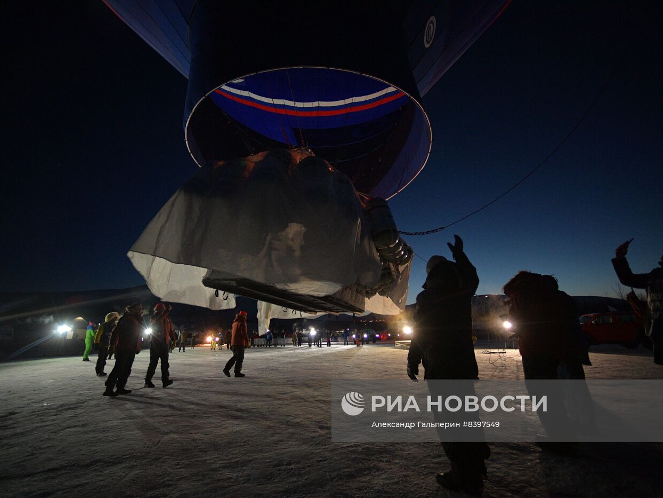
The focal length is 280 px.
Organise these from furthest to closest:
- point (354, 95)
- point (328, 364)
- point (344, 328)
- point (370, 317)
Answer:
point (370, 317) → point (344, 328) → point (328, 364) → point (354, 95)

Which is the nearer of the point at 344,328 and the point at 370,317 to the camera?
the point at 344,328

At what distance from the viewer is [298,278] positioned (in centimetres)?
279

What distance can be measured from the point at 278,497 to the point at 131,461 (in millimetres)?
1386

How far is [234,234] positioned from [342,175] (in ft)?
4.97

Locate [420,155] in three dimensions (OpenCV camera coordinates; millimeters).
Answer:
(1856, -1961, 5821)

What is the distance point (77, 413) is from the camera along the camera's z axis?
372cm

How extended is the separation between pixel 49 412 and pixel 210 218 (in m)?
3.69

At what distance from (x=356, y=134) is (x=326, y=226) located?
4.03 m

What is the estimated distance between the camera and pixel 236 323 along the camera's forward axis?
7.30 meters

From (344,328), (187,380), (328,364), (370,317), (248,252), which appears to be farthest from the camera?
(370,317)

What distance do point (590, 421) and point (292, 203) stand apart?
3556 millimetres

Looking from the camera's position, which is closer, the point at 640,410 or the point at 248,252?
the point at 248,252

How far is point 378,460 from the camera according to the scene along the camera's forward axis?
7.43ft

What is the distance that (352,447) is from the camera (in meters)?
2.52

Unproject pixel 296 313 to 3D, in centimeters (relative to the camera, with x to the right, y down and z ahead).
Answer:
(-86, 155, 672)

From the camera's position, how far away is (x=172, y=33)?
18.6 ft

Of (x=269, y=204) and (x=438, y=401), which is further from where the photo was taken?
(x=269, y=204)

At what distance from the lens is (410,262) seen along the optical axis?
5689mm

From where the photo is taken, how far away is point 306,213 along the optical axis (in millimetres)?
2894

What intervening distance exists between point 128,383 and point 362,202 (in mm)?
6502

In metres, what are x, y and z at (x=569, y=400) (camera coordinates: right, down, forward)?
(2.35, 1.49, 2.76)

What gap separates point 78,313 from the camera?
29.8m
